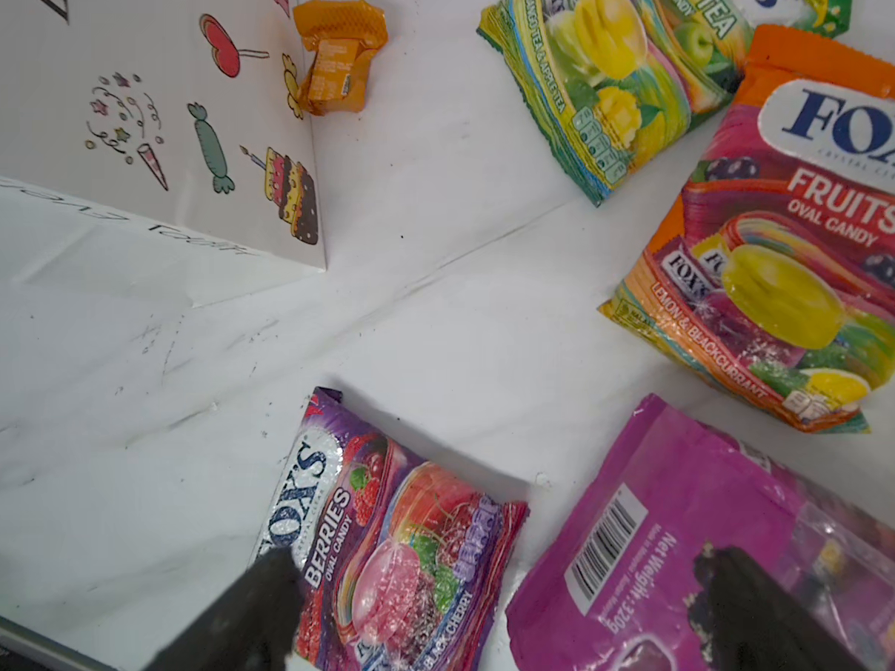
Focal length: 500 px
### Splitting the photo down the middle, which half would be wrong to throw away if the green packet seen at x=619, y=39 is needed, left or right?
right

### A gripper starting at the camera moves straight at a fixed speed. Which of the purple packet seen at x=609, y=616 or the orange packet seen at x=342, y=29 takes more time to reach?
the orange packet

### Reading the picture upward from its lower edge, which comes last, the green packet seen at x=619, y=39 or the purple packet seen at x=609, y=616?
the green packet

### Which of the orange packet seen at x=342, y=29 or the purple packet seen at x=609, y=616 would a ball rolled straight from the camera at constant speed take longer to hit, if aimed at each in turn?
the orange packet

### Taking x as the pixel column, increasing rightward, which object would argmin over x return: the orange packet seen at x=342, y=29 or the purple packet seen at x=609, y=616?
the orange packet

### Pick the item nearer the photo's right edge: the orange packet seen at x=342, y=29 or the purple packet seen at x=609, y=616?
the purple packet

